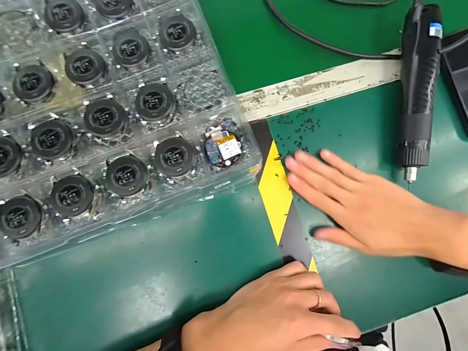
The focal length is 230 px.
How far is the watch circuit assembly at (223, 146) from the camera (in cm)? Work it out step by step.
Endpoints: (224, 119), (224, 167)
True size ≈ 5.5 cm
Apparent size = 167 - 119 = 48 px
Depth = focal length · true size / apparent size = 230 · 5.5 / 48 = 26.4 cm
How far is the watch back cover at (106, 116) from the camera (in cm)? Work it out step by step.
Endpoints: (83, 118), (128, 118)
True size ≈ 5.1 cm
Apparent size = 128 - 83 = 45 px
Depth = focal length · true size / apparent size = 230 · 5.1 / 45 = 26.1 cm
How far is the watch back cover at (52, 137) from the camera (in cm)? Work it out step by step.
Endpoints: (30, 139), (74, 139)
True size ≈ 4.9 cm
Apparent size = 74 - 30 = 44 px
Depth = focal length · true size / apparent size = 230 · 4.9 / 44 = 25.6 cm
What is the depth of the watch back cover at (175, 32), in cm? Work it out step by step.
Endpoints: (158, 32), (196, 32)
True size ≈ 4.5 cm
Apparent size = 196 - 158 = 38 px
Depth = focal length · true size / apparent size = 230 · 4.5 / 38 = 27.2 cm
